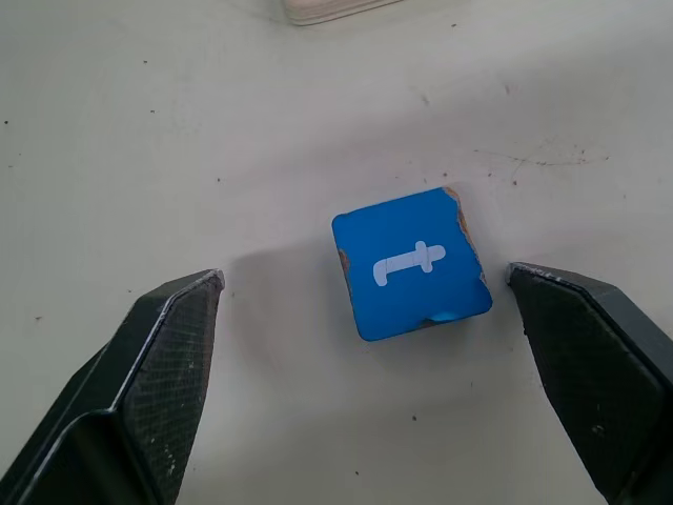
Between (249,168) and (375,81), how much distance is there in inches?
1.74

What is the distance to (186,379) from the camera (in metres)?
0.077

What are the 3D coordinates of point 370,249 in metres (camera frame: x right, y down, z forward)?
(0.009, -0.001, 0.095)

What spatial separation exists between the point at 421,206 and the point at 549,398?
0.049 metres

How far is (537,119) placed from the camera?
0.113 meters

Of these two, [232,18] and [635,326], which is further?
[232,18]

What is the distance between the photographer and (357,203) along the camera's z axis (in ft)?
0.365

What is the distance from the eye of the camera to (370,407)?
0.095 metres

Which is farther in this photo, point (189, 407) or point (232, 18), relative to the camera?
point (232, 18)

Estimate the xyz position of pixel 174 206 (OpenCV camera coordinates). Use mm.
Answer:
(-44, -13, 116)

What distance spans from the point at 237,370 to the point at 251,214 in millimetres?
41

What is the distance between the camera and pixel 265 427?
0.314 feet

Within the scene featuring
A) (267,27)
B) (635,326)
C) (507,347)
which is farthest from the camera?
(267,27)

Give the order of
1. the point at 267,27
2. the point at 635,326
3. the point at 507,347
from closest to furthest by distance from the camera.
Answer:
1. the point at 635,326
2. the point at 507,347
3. the point at 267,27

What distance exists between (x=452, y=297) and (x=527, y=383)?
2.5 centimetres

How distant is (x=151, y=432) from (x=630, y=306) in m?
0.080

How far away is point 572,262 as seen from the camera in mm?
101

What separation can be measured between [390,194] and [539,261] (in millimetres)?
41

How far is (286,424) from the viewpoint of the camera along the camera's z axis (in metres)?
0.096

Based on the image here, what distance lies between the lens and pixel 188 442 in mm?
77

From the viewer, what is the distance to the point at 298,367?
0.099 metres

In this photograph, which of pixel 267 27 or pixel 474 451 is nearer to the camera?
pixel 474 451

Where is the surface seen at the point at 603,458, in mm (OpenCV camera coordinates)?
(45, 34, 68)
